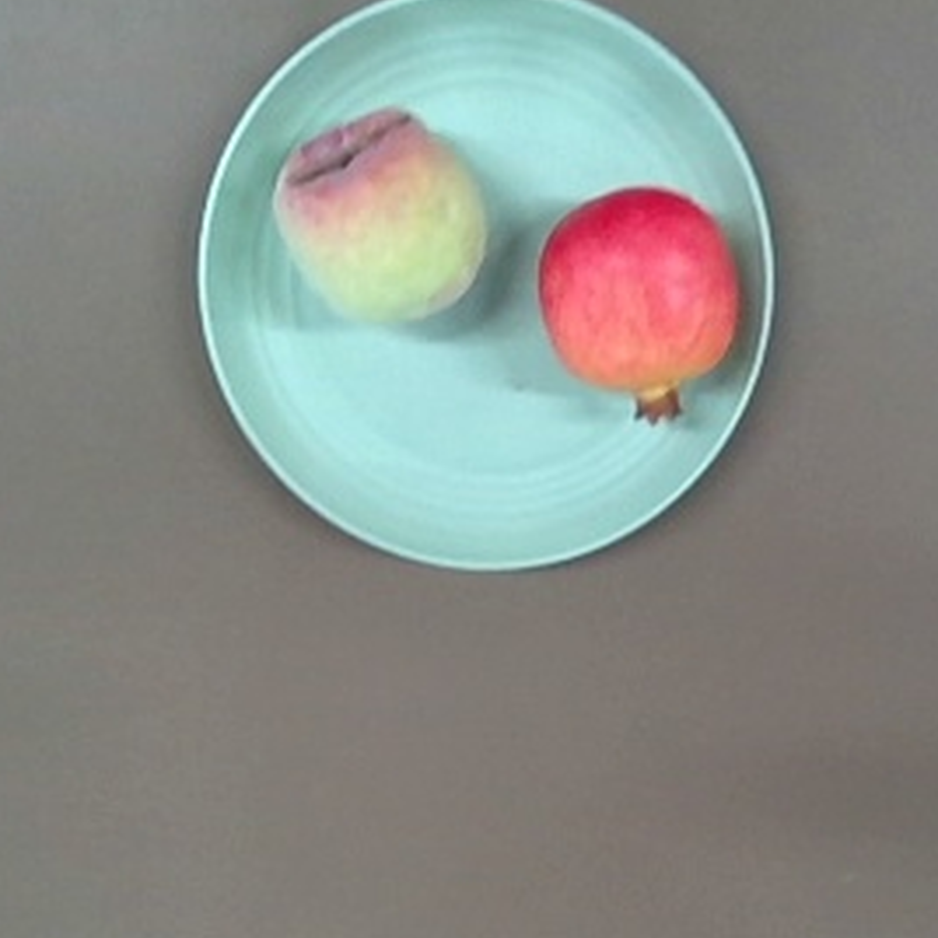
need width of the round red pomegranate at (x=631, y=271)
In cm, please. It measures about 7.9 centimetres.
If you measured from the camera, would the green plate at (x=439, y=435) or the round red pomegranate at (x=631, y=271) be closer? The round red pomegranate is the nearer one.
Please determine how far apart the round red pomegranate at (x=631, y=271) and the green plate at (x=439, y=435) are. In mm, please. Roughly 124 millimetres.
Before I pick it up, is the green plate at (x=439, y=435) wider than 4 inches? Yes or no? yes
